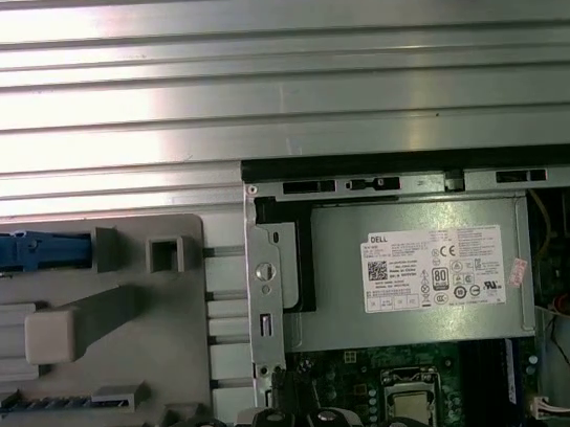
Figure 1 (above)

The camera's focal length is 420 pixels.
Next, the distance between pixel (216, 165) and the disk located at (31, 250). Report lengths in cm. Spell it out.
eighteen centimetres

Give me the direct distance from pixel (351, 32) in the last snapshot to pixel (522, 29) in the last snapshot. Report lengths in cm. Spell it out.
sixteen centimetres

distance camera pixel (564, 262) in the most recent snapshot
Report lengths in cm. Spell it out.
thirty-five centimetres

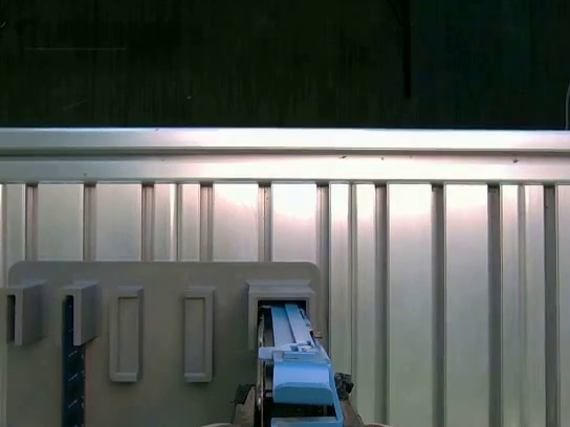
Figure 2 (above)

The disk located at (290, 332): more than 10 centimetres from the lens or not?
yes

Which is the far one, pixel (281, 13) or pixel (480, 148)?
pixel (281, 13)

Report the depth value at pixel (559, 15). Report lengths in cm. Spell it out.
one hundred eighteen centimetres

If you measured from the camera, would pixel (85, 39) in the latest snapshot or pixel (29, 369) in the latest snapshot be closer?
pixel (29, 369) in the latest snapshot

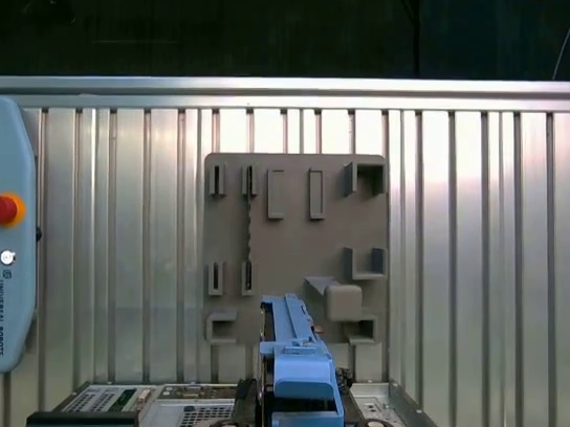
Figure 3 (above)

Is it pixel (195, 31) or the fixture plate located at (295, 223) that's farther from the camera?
pixel (195, 31)

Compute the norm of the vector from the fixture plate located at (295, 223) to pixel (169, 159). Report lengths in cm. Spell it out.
sixteen centimetres

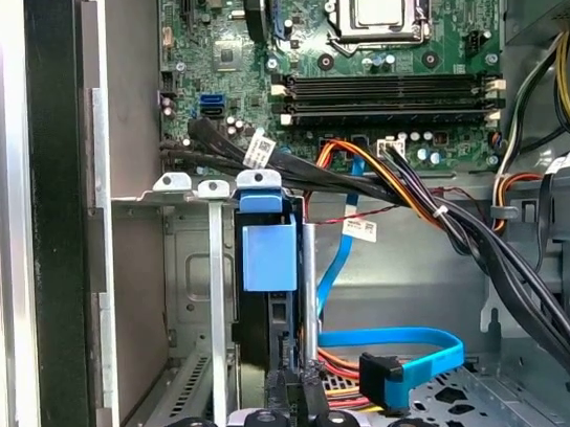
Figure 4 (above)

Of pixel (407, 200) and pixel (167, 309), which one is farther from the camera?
pixel (167, 309)

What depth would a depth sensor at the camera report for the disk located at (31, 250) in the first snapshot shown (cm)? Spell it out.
twenty-four centimetres

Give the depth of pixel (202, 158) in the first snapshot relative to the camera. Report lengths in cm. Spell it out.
thirty-eight centimetres

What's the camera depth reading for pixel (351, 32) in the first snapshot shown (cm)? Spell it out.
thirty-nine centimetres

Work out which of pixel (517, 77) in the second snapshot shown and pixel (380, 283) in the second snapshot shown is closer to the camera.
pixel (380, 283) in the second snapshot shown

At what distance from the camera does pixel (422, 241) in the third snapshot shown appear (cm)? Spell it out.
forty-nine centimetres

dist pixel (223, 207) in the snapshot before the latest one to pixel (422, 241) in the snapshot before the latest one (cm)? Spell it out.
twenty-three centimetres

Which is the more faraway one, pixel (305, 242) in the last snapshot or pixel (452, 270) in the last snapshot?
pixel (452, 270) in the last snapshot

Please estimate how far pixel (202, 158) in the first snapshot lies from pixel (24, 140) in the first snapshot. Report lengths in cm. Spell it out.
sixteen centimetres

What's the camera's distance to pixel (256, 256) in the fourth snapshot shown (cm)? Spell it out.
sixteen centimetres

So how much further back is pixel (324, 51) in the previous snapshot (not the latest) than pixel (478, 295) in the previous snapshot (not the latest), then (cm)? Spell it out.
eighty-four centimetres

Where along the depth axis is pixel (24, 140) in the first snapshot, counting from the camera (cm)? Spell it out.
thirty-seven centimetres

